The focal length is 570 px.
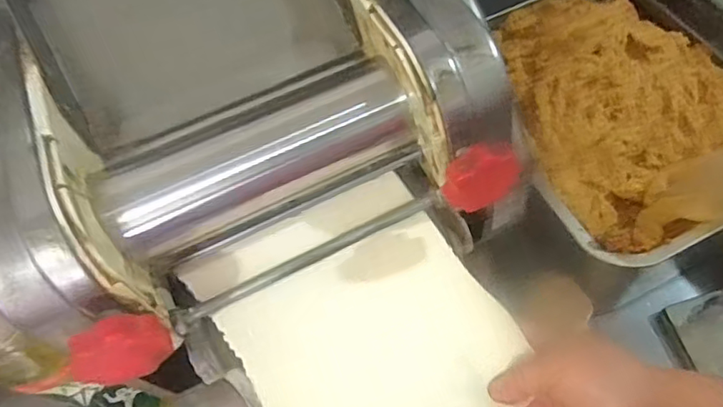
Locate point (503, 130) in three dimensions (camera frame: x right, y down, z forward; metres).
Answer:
(0.087, -0.044, 0.337)

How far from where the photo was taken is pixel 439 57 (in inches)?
12.21

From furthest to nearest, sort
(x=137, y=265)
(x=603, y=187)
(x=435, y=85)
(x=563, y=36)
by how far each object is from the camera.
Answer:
(x=563, y=36) > (x=603, y=187) > (x=137, y=265) > (x=435, y=85)

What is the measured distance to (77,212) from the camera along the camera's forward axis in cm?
30.4

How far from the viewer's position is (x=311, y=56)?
0.40 m

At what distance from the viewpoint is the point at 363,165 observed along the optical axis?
1.295ft

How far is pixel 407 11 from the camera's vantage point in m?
0.33

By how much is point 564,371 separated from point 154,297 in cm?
24.3

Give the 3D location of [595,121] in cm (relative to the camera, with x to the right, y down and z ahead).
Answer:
(21.9, -7.7, 50.9)

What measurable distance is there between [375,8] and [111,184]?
18.0 cm

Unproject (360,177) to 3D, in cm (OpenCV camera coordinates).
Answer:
(0.1, -1.8, 40.0)

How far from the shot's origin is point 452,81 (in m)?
0.31

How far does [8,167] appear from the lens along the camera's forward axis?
0.32 m

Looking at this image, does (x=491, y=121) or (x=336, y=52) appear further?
(x=336, y=52)

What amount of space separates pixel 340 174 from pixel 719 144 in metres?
0.38

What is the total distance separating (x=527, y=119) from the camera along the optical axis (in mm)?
526

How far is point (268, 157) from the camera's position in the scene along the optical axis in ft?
1.21

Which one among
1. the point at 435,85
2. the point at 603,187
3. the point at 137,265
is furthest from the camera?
the point at 603,187

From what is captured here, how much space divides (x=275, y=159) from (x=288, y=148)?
10mm

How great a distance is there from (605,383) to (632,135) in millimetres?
303

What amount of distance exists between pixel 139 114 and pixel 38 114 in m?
0.06

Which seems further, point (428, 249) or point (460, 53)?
point (428, 249)

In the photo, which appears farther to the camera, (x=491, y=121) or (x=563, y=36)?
(x=563, y=36)
